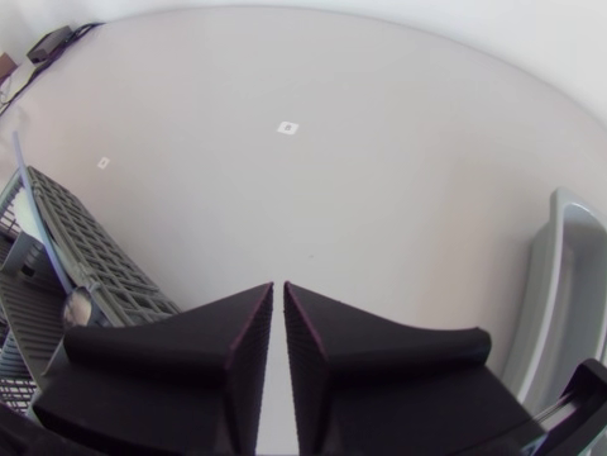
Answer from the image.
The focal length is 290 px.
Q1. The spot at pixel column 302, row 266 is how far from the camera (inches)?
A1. around 8.8 in

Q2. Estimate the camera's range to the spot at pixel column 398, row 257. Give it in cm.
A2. around 22.0 cm

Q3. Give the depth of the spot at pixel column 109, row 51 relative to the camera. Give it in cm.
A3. around 42.3 cm

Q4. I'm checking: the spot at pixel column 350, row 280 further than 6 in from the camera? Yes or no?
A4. yes

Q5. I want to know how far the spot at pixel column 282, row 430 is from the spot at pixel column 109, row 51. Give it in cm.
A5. around 70.4 cm

